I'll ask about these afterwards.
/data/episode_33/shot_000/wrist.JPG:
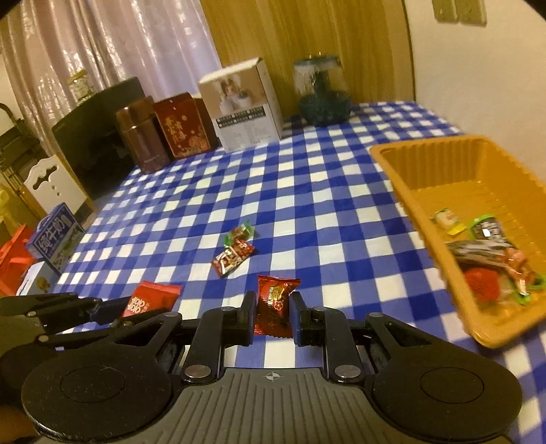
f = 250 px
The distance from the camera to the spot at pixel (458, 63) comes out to 32.4 centimetres.
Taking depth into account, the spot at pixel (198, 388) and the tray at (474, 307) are 17.1 centimetres apart.
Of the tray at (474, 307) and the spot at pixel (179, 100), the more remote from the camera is the spot at pixel (179, 100).
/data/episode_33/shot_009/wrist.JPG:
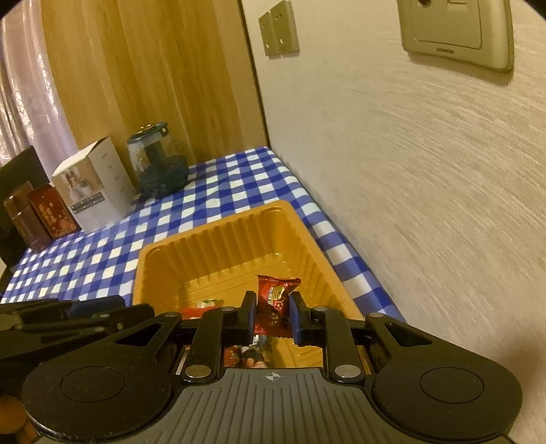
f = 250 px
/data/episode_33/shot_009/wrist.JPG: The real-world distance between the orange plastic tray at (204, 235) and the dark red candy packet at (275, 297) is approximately 21.4 centimetres.
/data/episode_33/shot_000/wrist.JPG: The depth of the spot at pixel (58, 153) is 110.5 centimetres.
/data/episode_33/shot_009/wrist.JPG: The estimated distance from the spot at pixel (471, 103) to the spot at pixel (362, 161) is 15.7 centimetres.
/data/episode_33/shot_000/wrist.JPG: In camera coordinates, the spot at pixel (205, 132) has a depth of 57.0 centimetres.
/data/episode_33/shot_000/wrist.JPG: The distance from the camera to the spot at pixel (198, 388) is 5.0 centimetres.
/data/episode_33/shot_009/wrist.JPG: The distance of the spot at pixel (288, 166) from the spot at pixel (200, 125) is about 25.7 centimetres.
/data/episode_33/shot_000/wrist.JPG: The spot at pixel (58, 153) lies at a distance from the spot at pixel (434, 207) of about 179.8 centimetres.
